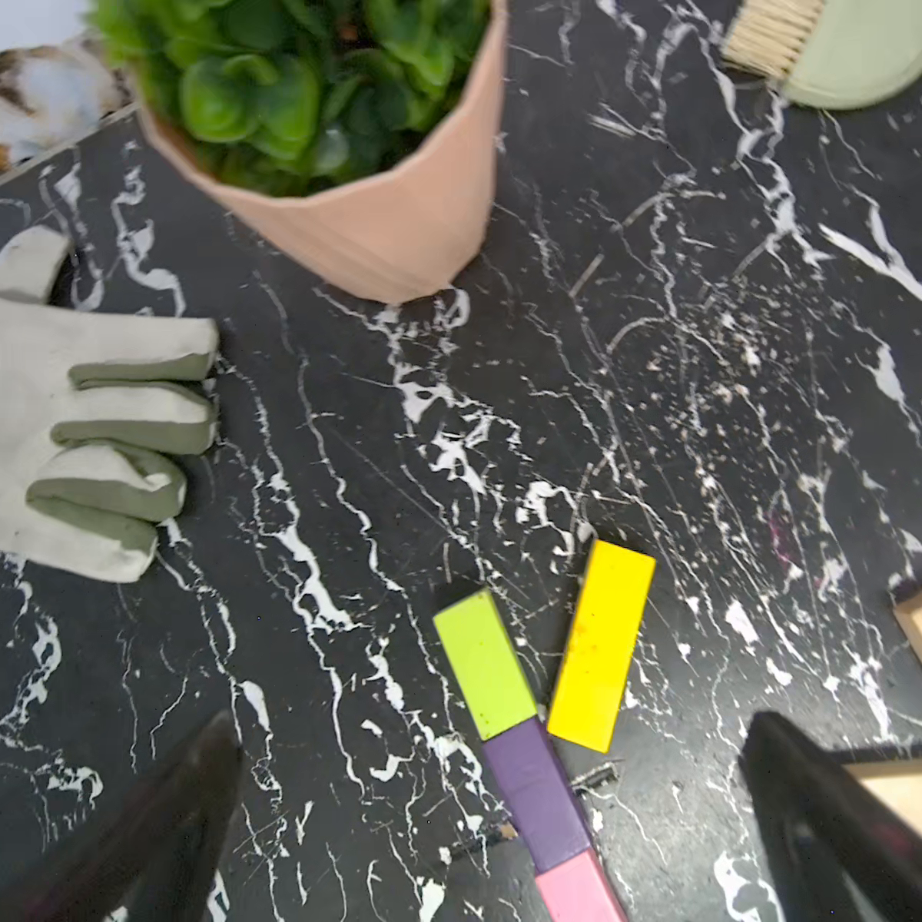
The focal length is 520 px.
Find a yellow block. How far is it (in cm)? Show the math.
Pixel: (621, 571)
Opposite edges: (569, 638), (631, 654)
Size in pixels = √((631 − 569)² + (654 − 638)²) = 64 px
True size ≈ 3.1 cm
Distance = focal length × true size ÷ size in pixels = 520 × 3.1 ÷ 64 = 25.2 cm
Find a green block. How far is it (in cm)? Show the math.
Pixel: (472, 631)
Opposite edges: (456, 676), (514, 652)
Size in pixels = √((514 − 456)² + (676 − 652)²) = 63 px
True size ≈ 3.1 cm
Distance = focal length × true size ÷ size in pixels = 520 × 3.1 ÷ 63 = 25.6 cm
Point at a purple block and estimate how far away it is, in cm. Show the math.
Pixel: (524, 763)
Opposite edges: (508, 808), (568, 781)
Size in pixels = √((568 − 508)² + (808 − 781)²) = 66 px
True size ≈ 3.1 cm
Distance = focal length × true size ÷ size in pixels = 520 × 3.1 ÷ 66 = 24.4 cm
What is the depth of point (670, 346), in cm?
28.0
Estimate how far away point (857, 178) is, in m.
0.282
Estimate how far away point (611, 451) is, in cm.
27.6
